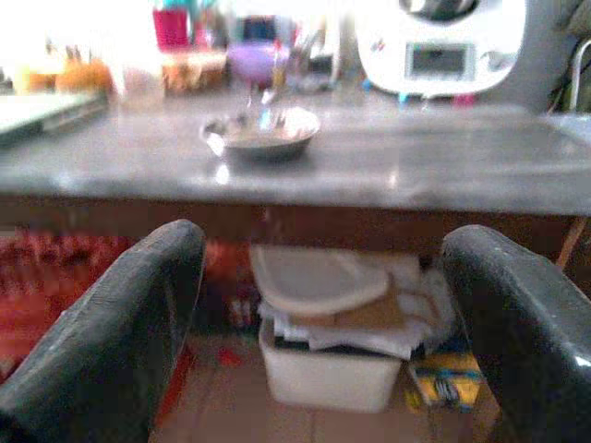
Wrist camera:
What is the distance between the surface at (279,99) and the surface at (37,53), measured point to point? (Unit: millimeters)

517

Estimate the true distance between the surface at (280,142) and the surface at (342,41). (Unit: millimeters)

589

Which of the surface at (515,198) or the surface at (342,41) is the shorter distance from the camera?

surface at (515,198)

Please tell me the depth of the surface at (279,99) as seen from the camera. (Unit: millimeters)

635

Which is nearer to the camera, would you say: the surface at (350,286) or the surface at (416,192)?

surface at (416,192)

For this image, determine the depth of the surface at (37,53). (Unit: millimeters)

748

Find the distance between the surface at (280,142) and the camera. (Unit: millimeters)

400

